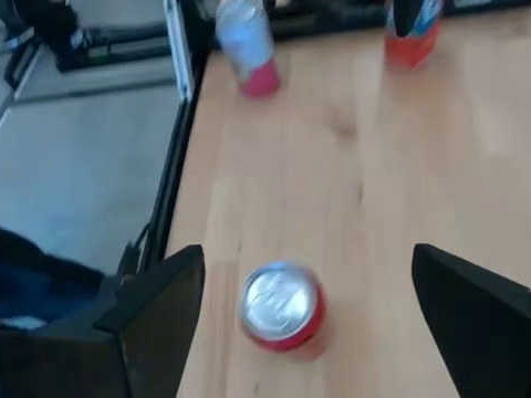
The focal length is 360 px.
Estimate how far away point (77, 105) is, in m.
1.729
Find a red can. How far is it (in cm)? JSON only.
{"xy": [282, 306], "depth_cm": 24.9}
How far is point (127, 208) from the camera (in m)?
1.365
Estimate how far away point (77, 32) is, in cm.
61.9
